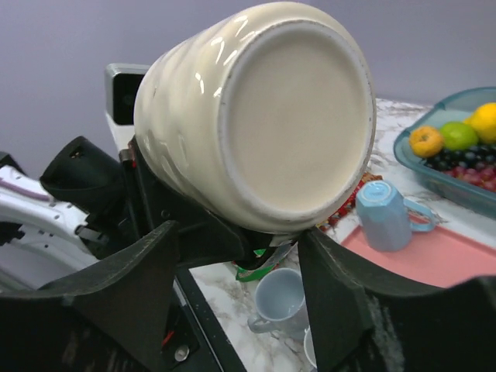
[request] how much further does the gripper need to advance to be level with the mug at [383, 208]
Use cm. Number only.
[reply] 19
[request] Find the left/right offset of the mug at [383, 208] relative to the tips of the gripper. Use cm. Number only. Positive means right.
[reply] 21
